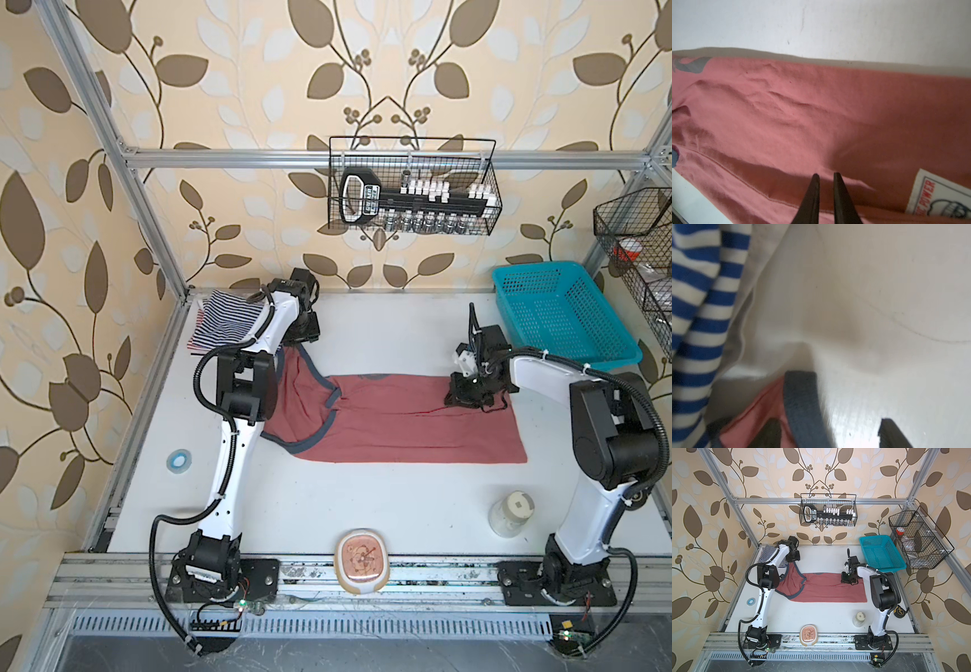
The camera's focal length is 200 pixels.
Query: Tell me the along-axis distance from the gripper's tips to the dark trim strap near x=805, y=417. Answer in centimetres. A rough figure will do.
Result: 1 cm.
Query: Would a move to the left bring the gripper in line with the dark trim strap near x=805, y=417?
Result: Yes.
